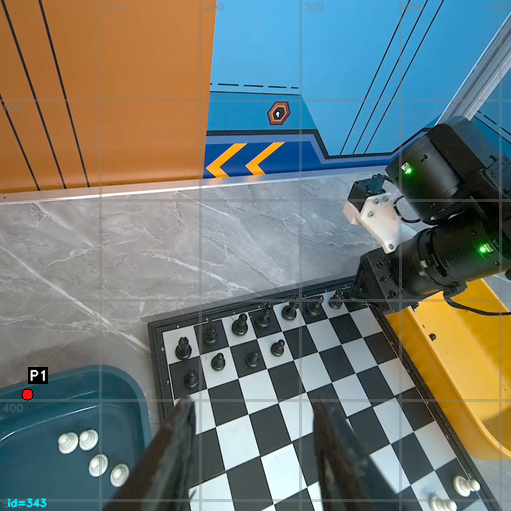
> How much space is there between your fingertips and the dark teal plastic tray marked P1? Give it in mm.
263
